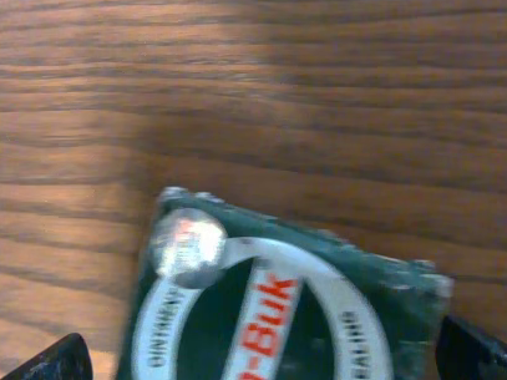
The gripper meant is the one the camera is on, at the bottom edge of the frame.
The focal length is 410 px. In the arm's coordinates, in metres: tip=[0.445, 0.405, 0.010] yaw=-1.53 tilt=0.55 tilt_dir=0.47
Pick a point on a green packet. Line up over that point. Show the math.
Green packet: pixel (284, 323)
Spot straight below the gripper: (253, 364)
Offset right in the image ≈ 0.010 m
Offset up in the image ≈ 0.013 m
Image right, in the arm's axes = (cos(yaw), sin(yaw)) = (cos(-1.53), sin(-1.53)) = (0.041, -0.999)
Image up, in the arm's axes = (-sin(yaw), cos(yaw)) = (0.999, 0.041)
Move = offset right × image right + offset up × image up = 0.010 × (0.041, -0.999) + 0.013 × (0.999, 0.041) = (0.013, -0.009) m
New position = tip + move = (0.445, 0.405) + (0.013, -0.009) = (0.458, 0.396) m
Distance to move = √(0.013² + (-0.009)²) = 0.016 m
Lined up before the move (within 0.02 m)? 0.016 < 0.02, so yes
